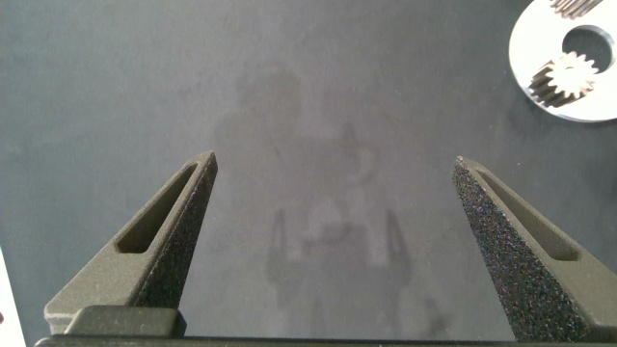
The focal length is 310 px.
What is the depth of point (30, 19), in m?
0.34
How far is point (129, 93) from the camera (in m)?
0.32
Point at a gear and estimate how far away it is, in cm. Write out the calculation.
Position in the image: (562, 82)
Edge pixels: (551, 60), (576, 100)
Apparent size = √((576 − 551)² + (100 − 60)²) = 47 px
Physical size ≈ 4.0 cm
Depth = focal length × physical size / apparent size = 310 × 4.0 / 47 = 26.4 cm
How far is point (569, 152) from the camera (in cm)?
28.9
